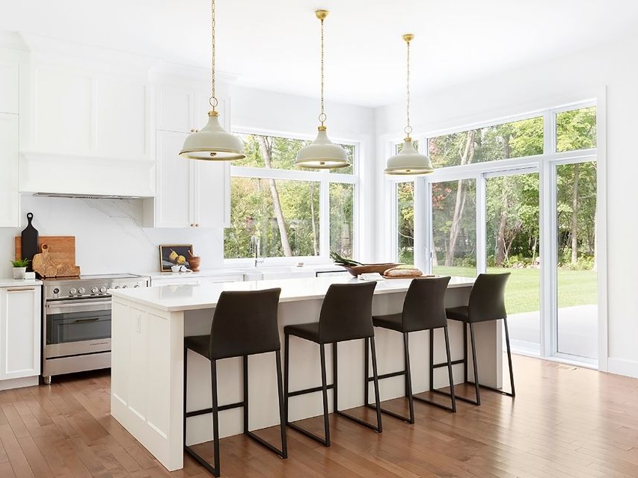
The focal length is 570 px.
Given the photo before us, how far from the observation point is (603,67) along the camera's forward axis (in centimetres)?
520

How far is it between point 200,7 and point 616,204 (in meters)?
3.92

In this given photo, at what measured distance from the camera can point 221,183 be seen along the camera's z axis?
19.9ft

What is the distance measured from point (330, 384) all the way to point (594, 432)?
171cm

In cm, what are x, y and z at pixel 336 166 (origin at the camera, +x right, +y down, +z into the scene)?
(13, -55, 438)

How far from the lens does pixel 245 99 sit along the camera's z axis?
6.68 meters

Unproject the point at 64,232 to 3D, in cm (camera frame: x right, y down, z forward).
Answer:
(-245, -6, 553)

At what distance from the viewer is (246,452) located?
130 inches

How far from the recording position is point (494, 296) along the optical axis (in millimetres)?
4369

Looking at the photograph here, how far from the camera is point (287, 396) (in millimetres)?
3761

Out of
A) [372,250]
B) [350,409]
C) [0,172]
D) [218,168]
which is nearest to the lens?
[350,409]

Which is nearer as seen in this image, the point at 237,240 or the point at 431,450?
the point at 431,450

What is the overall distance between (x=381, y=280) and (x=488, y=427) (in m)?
1.42

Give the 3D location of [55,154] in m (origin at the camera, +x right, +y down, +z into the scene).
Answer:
(-2.28, -0.74, 4.98)

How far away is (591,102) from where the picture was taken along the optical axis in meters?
5.38

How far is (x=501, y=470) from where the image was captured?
9.82ft

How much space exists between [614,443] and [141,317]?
9.57ft

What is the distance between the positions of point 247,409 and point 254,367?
0.86ft

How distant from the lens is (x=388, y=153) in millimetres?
7683

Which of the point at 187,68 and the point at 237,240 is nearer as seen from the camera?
the point at 187,68

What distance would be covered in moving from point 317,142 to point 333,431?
203 cm

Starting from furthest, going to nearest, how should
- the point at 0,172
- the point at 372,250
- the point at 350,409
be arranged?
1. the point at 372,250
2. the point at 0,172
3. the point at 350,409

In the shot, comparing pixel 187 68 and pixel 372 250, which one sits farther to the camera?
pixel 372 250
